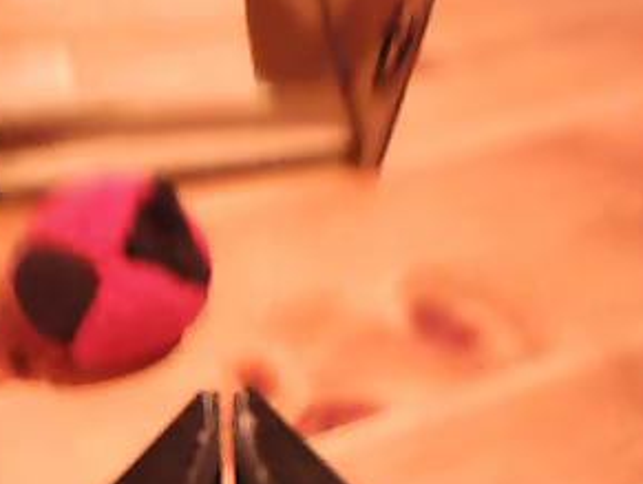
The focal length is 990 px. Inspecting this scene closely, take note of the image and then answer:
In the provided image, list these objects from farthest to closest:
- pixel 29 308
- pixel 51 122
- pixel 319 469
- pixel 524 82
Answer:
pixel 524 82 > pixel 51 122 > pixel 29 308 > pixel 319 469

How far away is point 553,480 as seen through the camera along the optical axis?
289 millimetres

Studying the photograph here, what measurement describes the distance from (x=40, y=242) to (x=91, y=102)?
0.075 meters

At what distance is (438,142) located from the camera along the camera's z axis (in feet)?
1.269

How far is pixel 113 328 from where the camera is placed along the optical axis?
26.8 centimetres

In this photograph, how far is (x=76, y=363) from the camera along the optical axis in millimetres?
281

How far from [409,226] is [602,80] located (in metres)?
0.140

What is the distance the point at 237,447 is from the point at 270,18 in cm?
27.3

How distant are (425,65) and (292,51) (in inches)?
3.16

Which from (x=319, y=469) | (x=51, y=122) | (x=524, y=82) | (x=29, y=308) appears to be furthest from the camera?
(x=524, y=82)

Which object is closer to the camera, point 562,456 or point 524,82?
point 562,456

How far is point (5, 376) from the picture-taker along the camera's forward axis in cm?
27.3

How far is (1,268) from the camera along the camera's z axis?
29.9 centimetres

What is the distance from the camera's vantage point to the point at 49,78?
1.075 feet

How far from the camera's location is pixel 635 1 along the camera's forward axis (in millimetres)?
495

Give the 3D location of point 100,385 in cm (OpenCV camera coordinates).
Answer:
(-6.2, 4.1, 27.8)

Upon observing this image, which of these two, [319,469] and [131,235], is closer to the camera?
[319,469]

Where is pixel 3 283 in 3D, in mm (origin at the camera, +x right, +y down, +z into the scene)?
(-97, 13, 296)

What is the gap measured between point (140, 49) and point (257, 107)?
0.152ft

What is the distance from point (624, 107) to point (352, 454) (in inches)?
8.60

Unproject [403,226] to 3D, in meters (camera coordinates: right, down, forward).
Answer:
(0.028, -0.005, 0.350)

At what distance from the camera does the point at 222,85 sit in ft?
1.150
